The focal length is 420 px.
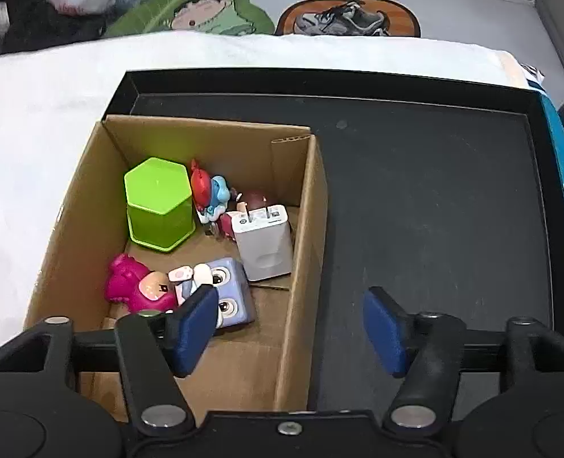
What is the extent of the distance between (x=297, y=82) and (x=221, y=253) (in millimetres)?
180

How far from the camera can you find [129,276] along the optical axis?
29.4 centimetres

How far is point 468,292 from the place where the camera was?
1.014ft

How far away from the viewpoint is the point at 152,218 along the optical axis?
290 mm

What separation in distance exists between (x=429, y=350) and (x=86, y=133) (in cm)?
41.6

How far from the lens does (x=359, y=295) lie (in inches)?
12.47

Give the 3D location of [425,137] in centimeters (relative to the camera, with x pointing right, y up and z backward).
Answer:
(13.2, 8.2, -36.8)

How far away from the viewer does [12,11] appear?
1182 millimetres

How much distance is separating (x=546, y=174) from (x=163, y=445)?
1.260 ft

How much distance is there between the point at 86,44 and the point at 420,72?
403mm

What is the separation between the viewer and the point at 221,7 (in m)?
1.16

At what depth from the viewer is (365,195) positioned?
1.151 feet

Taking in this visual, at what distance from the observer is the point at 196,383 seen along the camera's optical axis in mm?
281

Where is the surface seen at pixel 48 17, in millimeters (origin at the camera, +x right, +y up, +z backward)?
(-707, 619, -1016)

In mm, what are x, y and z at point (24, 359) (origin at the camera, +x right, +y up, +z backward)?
(-55, -29, -76)

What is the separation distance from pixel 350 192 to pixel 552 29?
1.26m

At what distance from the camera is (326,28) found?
978 millimetres

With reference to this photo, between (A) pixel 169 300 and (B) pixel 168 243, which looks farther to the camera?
(B) pixel 168 243

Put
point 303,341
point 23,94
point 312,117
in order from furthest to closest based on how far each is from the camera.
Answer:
1. point 23,94
2. point 312,117
3. point 303,341

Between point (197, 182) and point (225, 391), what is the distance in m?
0.15

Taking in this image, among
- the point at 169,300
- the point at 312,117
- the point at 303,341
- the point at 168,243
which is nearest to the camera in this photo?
the point at 303,341

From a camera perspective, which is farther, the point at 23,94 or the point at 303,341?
the point at 23,94

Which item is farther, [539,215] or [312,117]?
[312,117]
